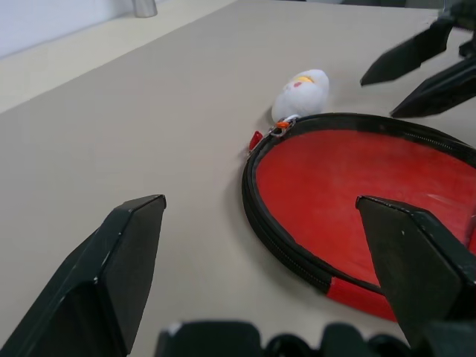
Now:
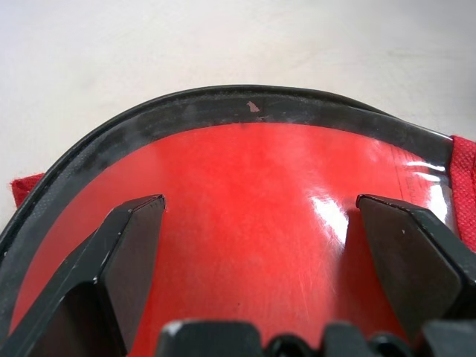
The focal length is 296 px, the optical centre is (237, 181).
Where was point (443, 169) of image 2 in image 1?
out of view
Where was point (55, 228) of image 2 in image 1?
[261, 169]
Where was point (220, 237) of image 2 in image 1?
[341, 190]
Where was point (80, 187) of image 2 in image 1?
[272, 156]
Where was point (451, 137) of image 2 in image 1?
out of view
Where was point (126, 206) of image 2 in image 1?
on the gripper
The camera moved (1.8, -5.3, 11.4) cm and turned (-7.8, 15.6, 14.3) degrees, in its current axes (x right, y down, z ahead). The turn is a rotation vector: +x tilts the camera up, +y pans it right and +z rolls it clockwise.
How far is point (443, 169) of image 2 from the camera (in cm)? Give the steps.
In image 1: out of view, so can't triangulate
Estimated depth: about 11.7 cm
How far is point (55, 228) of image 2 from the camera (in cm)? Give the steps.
In image 1: (261, 169)
Lens distortion: small
With the camera's turn undone = (261, 169) rotated by (7.8, -15.6, -14.3) degrees = (171, 132)
Shift in x = 171 - 55 = 116 px
Pixels from centre = 171 - 237 = -66 px
Depth = (focal length * move right - pixels from centre * move ahead) / shift = (296 * 1.8 - (-66) * 11.4) / 116 = (532.8 - (-752.4)) / 116 = 1285.2 / 116 = 11.1 cm
